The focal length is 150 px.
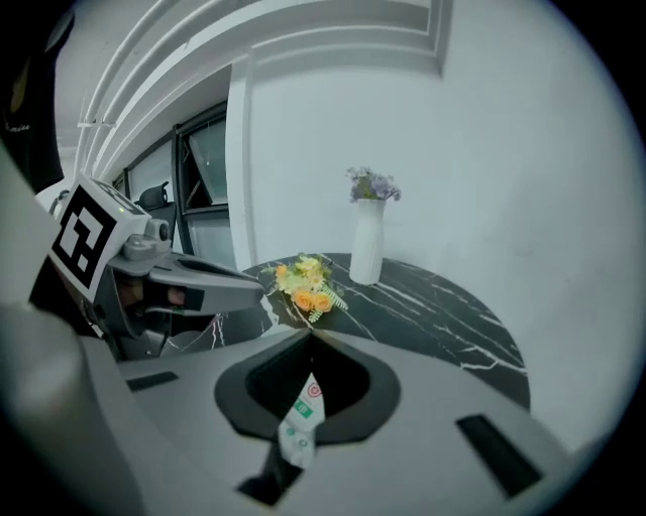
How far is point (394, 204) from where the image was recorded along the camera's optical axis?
0.578m

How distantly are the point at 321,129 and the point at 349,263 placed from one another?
57.5 cm

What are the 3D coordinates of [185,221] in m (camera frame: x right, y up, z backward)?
(-1.205, 0.328, -1.113)

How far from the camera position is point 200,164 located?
43.31 inches

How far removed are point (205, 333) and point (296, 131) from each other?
77.3cm

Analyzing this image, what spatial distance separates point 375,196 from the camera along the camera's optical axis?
344mm

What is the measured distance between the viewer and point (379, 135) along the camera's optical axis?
497 mm

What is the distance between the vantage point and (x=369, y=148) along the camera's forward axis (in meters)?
0.525

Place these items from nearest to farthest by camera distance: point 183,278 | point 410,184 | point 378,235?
point 183,278 → point 378,235 → point 410,184

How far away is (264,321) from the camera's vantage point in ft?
0.945

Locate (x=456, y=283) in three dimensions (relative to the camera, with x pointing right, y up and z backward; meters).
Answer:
(0.513, -0.099, -0.441)

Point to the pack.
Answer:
(298,415)

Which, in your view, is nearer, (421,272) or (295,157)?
(421,272)

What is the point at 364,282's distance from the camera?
42.4 cm

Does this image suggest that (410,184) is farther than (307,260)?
Yes

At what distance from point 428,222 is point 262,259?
827mm

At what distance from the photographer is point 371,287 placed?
410 mm

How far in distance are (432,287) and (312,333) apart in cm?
45.3
